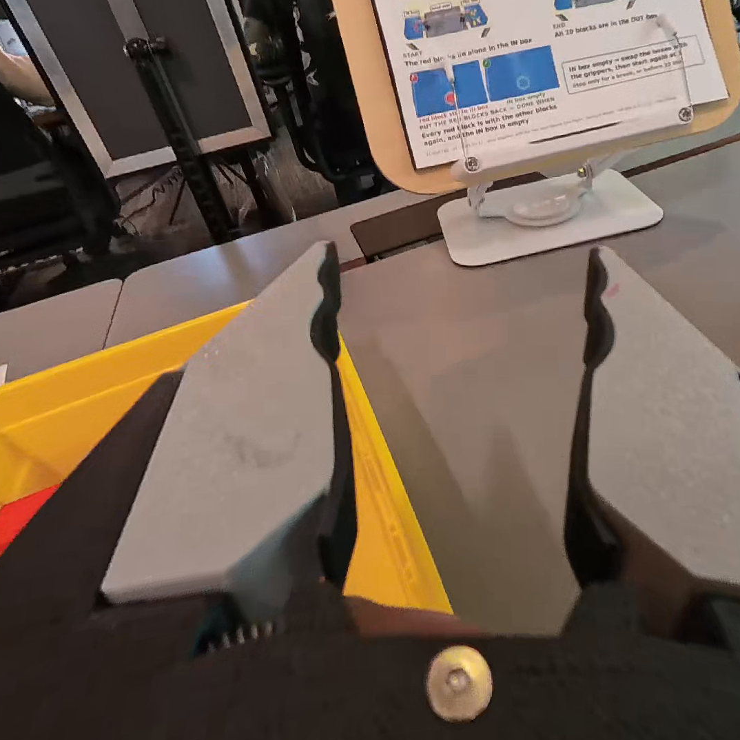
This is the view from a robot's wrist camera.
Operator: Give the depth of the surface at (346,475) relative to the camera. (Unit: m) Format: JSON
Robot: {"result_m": 0.078}
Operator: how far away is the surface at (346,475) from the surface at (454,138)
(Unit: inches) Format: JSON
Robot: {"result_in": 16.7}
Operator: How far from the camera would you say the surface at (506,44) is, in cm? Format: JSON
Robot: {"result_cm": 42.3}
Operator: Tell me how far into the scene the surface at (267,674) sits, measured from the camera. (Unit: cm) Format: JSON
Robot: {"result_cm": 5.7}
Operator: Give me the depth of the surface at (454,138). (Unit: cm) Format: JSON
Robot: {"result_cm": 43.8}
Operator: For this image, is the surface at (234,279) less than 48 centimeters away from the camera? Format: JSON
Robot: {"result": false}
